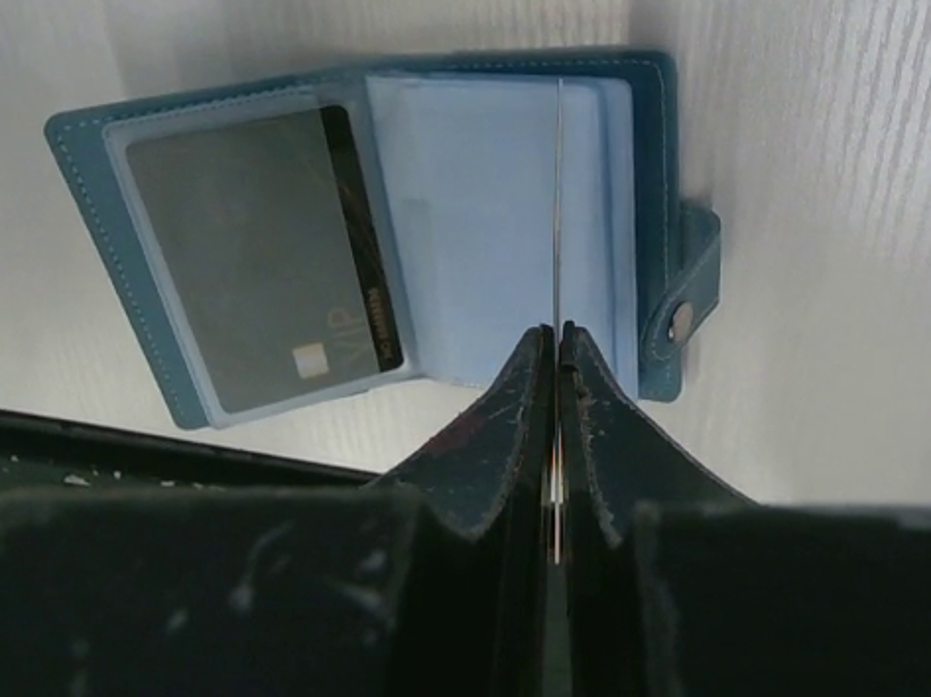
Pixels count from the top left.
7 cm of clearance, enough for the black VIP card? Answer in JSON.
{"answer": true}

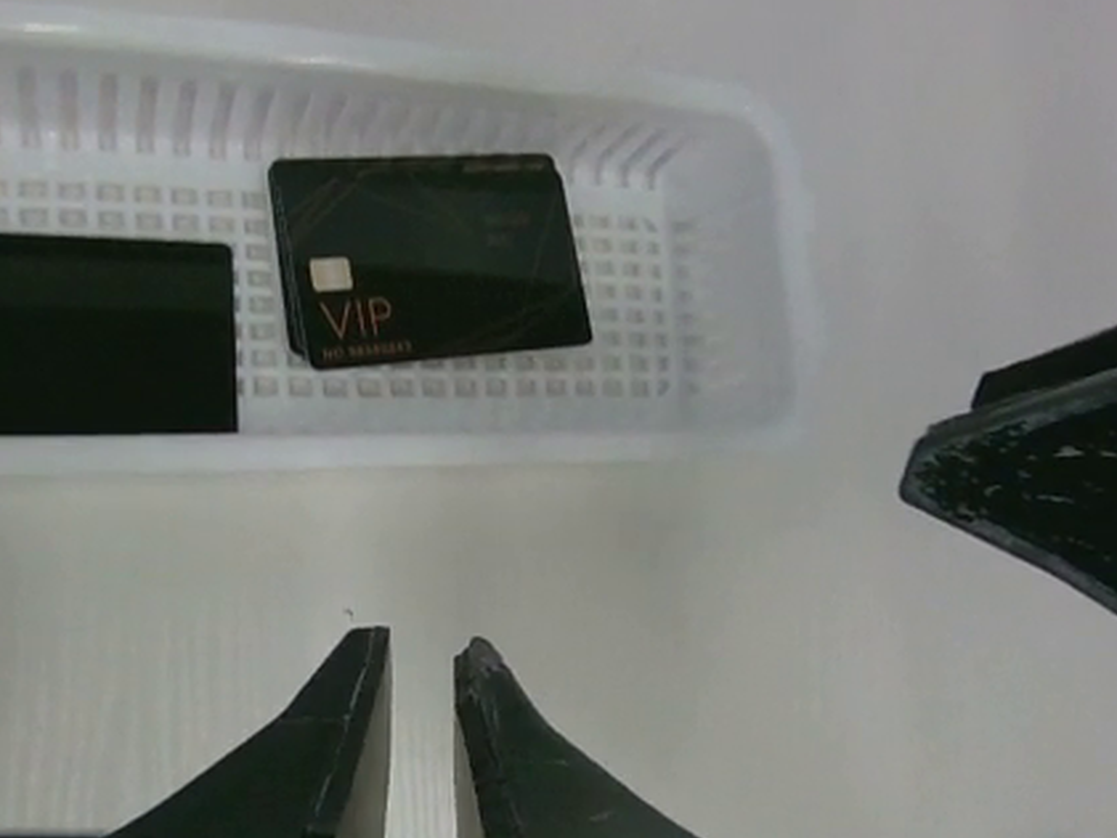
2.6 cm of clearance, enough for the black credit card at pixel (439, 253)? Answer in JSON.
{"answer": false}

